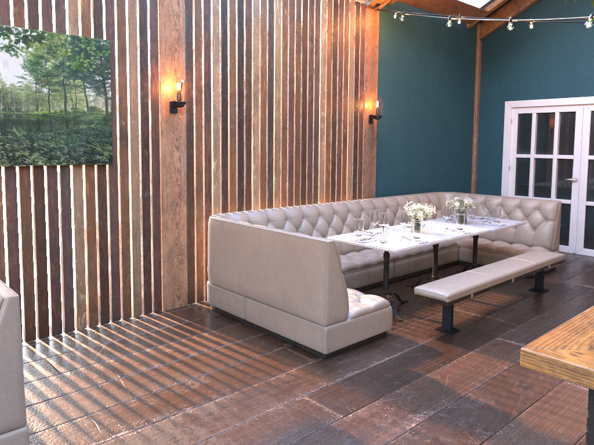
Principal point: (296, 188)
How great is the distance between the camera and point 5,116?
144 inches

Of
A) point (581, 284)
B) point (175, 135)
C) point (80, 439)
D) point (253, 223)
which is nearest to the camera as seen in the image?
point (80, 439)

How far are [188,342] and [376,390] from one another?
1.53 meters

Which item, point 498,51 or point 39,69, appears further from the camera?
point 498,51

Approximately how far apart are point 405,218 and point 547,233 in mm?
2573

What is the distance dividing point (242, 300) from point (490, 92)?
570 cm

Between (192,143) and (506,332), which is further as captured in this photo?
(192,143)

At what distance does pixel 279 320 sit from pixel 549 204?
13.3ft

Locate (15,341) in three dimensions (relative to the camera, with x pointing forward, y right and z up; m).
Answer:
(2.25, -1.23, -0.67)

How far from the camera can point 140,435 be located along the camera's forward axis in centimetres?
268

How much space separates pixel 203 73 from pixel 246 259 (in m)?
1.81

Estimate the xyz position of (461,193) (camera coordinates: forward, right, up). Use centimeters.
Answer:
(720, 231, -8)

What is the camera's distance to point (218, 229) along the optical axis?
14.9ft

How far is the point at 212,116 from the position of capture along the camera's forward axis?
16.1 ft

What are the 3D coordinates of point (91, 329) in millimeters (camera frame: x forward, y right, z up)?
(4199, -1678, -1159)

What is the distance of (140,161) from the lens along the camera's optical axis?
4.46 m

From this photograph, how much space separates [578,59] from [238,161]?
16.9ft

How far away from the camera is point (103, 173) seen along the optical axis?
4.22 meters

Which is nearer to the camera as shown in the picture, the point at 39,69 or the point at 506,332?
the point at 39,69

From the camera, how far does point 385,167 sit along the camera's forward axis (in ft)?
22.3

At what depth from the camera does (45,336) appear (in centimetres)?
400

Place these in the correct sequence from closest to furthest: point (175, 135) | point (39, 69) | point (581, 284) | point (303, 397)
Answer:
1. point (303, 397)
2. point (39, 69)
3. point (175, 135)
4. point (581, 284)

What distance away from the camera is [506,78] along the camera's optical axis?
7886 mm
